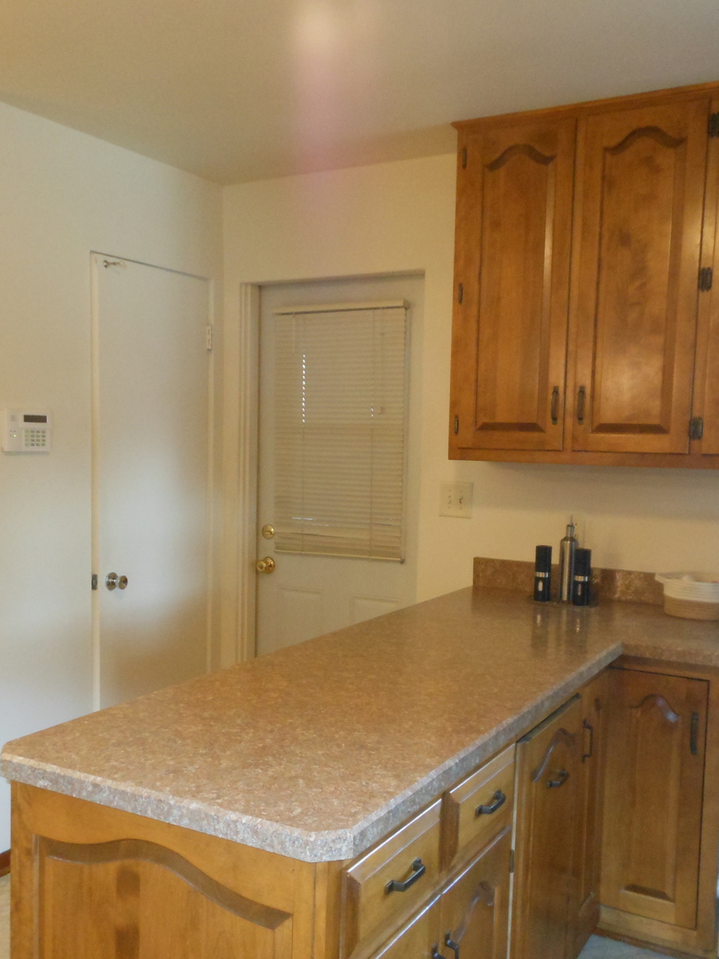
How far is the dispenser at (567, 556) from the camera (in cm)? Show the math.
Edges: (572, 520), (560, 601)
True span ≈ 26.4 cm
Span in the image = √((572 - 560)² + (601 - 520)²) = 82 px
Focal length ≈ 920 px
Distance = focal length · true span / span in the image = 920 · 26.4 / 82 = 296.2 cm
